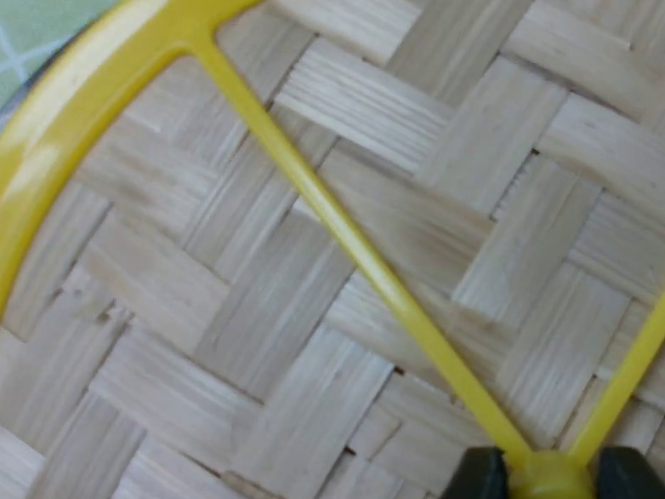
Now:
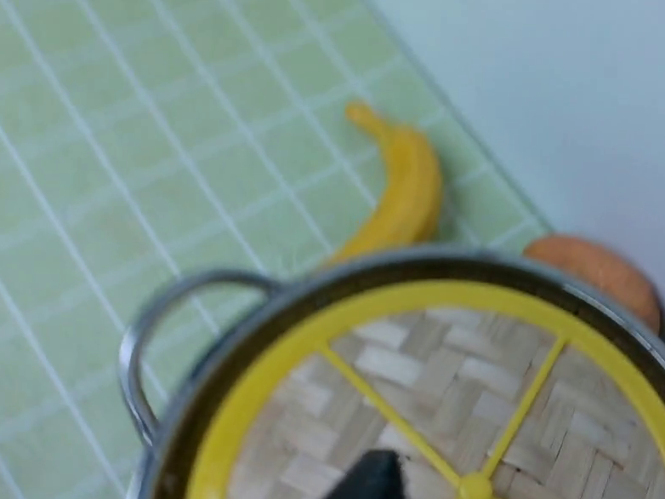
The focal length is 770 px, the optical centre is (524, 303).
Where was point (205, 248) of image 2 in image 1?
out of view
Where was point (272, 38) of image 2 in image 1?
out of view
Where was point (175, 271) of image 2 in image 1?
out of view
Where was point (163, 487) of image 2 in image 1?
out of view
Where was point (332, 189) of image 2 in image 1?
out of view
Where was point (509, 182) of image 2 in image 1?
out of view
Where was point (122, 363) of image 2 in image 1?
out of view
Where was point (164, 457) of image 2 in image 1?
out of view
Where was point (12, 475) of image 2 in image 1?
out of view
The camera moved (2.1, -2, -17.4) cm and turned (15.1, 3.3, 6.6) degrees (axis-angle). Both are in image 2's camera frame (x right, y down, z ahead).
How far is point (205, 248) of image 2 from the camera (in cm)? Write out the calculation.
Match in image 1: out of view, so can't triangulate
Estimated depth ≈ 45.2 cm
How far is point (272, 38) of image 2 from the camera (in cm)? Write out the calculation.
Match in image 1: out of view, so can't triangulate
Estimated depth ≈ 52.2 cm
